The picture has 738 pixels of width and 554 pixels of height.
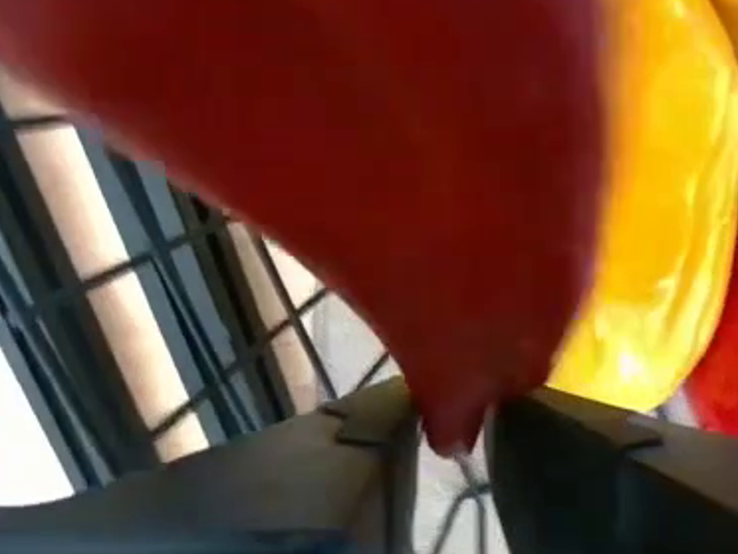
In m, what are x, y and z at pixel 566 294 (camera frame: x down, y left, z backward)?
(0.003, -0.028, -0.091)

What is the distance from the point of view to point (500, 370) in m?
0.092

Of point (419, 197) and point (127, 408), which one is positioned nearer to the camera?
point (419, 197)

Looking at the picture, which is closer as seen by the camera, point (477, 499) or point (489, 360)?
point (489, 360)

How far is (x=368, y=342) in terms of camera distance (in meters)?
0.183

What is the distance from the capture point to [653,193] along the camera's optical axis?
8.9 cm

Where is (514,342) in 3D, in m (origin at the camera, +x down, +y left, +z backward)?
(0.009, -0.021, -0.091)

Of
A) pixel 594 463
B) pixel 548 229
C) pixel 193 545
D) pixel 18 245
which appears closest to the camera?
pixel 193 545

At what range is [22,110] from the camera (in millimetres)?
183

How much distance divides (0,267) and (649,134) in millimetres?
171

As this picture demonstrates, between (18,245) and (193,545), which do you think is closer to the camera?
(193,545)

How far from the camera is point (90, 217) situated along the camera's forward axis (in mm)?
187

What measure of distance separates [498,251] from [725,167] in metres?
0.035

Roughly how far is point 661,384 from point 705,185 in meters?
0.032

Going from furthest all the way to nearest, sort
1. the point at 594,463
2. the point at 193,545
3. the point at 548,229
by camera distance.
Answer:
the point at 548,229 > the point at 594,463 > the point at 193,545

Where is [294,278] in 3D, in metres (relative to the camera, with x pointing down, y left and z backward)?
(0.001, 0.021, -0.181)

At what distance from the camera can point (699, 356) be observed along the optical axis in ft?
0.326

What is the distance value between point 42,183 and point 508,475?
16.0 centimetres

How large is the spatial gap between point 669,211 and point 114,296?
6.21 inches

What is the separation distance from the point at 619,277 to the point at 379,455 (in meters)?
0.055

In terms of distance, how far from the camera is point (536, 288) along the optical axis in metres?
0.089

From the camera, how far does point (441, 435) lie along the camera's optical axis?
96 mm

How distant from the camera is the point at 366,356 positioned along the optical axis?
184 millimetres
